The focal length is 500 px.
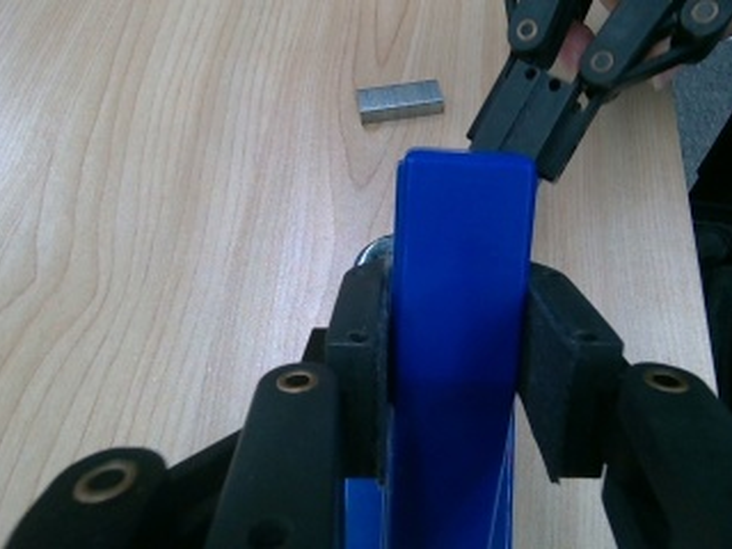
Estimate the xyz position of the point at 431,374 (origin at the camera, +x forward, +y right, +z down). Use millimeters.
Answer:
(78, 11, 16)

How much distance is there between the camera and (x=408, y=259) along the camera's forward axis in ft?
0.248

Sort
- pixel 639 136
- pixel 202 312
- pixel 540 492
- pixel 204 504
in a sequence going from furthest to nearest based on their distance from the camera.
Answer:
pixel 639 136 → pixel 202 312 → pixel 540 492 → pixel 204 504

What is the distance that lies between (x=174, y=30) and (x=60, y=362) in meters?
0.160

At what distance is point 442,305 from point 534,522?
0.368ft

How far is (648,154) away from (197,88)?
19.9cm

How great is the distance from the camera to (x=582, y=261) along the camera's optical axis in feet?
0.606

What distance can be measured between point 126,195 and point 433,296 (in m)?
0.171

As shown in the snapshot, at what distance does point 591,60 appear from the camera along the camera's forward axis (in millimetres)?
113

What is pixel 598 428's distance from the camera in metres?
0.067

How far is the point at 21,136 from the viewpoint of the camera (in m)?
0.219

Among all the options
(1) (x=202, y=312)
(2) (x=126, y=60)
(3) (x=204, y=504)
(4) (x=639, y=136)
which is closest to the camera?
(3) (x=204, y=504)

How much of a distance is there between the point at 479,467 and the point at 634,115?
0.629ft

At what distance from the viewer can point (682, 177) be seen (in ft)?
0.647

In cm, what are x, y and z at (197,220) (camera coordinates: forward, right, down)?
(19.9, -6.5, -2.1)

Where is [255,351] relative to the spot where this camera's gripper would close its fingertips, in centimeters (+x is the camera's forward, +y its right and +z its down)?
(6.5, -5.6, 1.9)

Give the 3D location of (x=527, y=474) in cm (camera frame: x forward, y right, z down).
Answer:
(15.7, 5.2, 6.5)

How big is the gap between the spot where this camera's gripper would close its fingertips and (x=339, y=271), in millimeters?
80

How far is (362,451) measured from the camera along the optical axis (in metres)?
0.070

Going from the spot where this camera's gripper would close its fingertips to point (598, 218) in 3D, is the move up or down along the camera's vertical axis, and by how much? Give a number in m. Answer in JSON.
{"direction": "up", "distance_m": 0.030}

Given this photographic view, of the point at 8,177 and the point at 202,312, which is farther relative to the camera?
the point at 8,177

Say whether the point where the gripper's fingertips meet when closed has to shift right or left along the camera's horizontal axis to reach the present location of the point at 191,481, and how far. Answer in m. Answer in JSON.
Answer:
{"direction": "left", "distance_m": 0.039}

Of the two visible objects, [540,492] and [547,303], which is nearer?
[547,303]

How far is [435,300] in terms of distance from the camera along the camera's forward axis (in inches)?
3.01

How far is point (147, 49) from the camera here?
0.237 m

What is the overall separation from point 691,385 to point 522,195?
0.113 feet

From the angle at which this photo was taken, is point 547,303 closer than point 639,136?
Yes
